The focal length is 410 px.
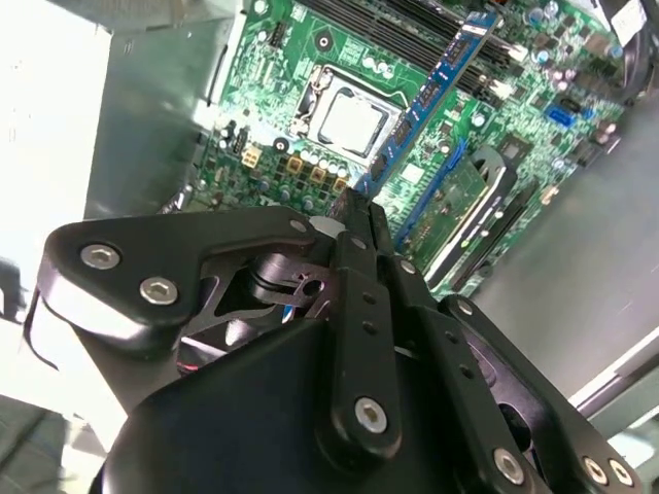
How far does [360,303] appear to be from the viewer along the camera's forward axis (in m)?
0.09

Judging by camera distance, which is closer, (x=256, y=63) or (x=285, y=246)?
(x=285, y=246)

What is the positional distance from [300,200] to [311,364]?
243mm

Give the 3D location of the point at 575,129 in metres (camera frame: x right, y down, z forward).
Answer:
(0.165, -0.076, 0.270)

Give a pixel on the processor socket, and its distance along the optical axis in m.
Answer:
(345,118), 0.274 m

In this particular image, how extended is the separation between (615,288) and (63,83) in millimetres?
265

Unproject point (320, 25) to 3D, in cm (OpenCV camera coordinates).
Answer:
(-0.5, -13.5, 25.1)

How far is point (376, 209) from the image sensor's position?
0.530 ft

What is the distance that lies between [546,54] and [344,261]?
21.6cm

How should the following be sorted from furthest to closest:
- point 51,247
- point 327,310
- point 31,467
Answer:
point 31,467 > point 327,310 > point 51,247

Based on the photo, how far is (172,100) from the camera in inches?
8.46

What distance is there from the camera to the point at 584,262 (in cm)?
24.4

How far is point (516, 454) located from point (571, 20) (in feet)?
0.86

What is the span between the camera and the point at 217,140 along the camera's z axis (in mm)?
294

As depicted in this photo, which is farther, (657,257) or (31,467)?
(31,467)

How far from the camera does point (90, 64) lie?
137 mm

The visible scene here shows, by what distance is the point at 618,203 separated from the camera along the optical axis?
239mm

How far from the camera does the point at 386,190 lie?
30.4 centimetres
